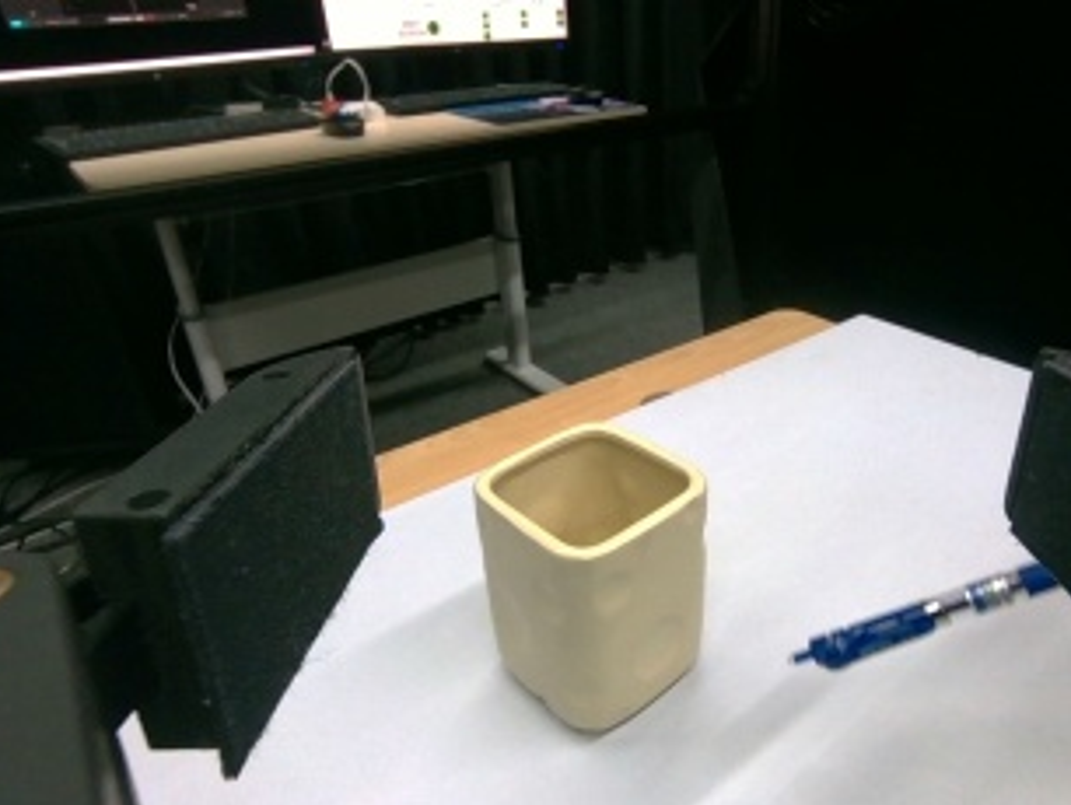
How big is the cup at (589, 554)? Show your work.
True span ≈ 13.8 cm
Edge pixels: (589, 425), (589, 733)
Apparent span = 733 - 425 = 308 px
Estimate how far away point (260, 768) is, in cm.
32.9
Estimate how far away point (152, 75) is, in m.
1.36
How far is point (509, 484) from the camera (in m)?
0.34
